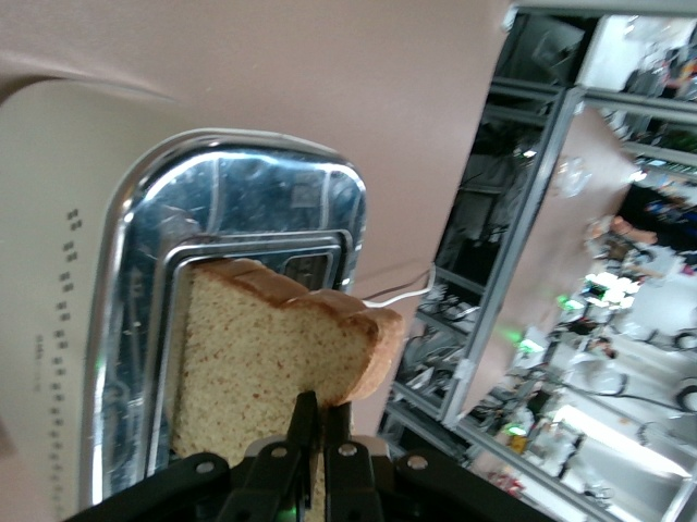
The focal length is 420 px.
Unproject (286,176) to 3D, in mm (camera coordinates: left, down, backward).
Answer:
(29, -38, -187)

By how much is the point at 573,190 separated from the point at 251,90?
1.40 metres

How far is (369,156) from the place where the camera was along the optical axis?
1.715 feet

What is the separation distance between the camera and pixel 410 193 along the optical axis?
0.63 m

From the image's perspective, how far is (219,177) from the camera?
161 mm

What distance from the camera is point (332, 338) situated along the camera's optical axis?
5.69 inches

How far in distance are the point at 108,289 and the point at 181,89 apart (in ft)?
0.72

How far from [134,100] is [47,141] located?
0.06 m

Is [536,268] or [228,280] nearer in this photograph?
[228,280]

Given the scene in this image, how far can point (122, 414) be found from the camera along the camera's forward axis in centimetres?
16.8

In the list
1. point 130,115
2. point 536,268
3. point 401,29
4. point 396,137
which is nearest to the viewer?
point 130,115

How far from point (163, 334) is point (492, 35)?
666 mm

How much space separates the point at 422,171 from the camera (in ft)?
2.08

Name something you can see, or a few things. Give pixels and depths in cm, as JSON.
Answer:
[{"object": "toaster", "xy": [143, 327], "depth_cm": 16.2}]

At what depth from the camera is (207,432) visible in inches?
7.16

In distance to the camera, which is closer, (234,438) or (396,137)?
(234,438)

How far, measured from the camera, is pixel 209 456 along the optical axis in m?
0.11

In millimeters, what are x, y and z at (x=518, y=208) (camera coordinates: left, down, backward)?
(-499, -162, -1250)
